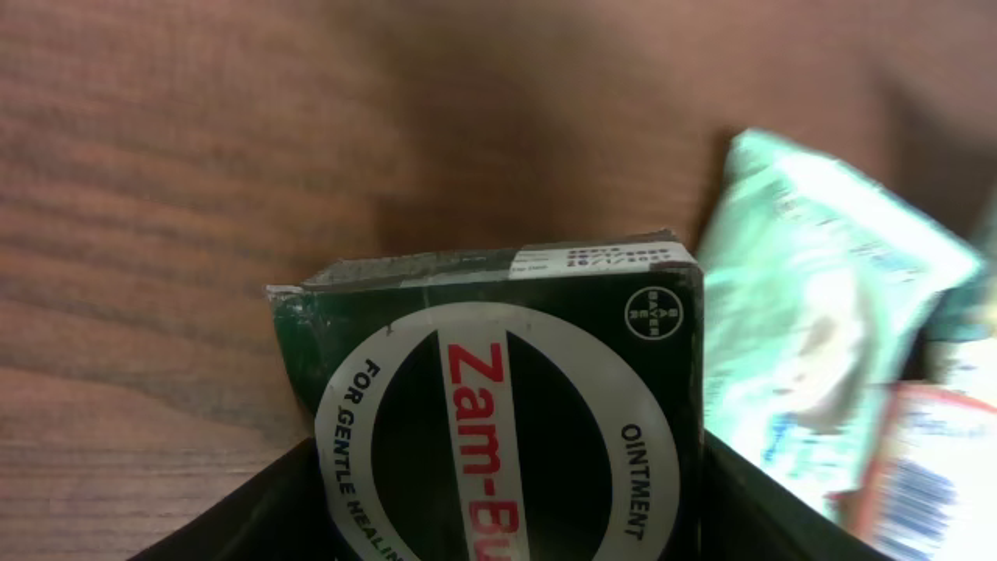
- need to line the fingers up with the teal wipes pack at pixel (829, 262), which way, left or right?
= right
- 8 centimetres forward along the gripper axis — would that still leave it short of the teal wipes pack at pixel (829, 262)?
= no
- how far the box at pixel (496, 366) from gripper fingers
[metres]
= 0.029
